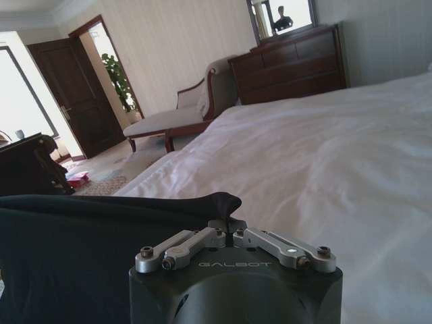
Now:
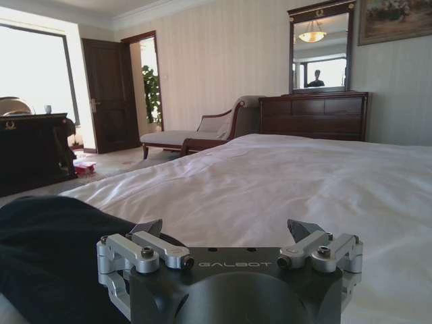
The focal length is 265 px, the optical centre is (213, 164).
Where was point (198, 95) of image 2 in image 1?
[166, 72]
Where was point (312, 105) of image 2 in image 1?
[284, 52]
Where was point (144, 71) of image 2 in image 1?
[104, 60]
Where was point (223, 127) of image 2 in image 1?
[201, 99]
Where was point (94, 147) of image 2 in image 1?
[81, 153]
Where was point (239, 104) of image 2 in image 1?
[211, 72]
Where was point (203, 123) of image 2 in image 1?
[180, 99]
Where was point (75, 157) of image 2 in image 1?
[66, 171]
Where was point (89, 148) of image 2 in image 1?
[77, 156]
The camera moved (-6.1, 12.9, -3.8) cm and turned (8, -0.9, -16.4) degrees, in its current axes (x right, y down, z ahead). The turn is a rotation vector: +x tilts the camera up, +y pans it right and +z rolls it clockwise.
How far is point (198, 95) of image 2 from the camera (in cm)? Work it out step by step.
In image 1: (166, 72)
Lens distortion: small
Without the rotation = (166, 72) rotated by (-8, 0.9, 16.4) degrees = (194, 103)
Shift in y = 103 - 95 = 8 px, too small to triangulate
Estimated depth ~ 426.3 cm
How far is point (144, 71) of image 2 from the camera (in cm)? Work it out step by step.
In image 1: (104, 60)
Lens distortion: small
Without the rotation = (104, 60) rotated by (-8, 0.9, 16.4) degrees = (141, 77)
Shift in y = 77 - 71 = 6 px, too small to triangulate
Estimated depth ~ 537.8 cm
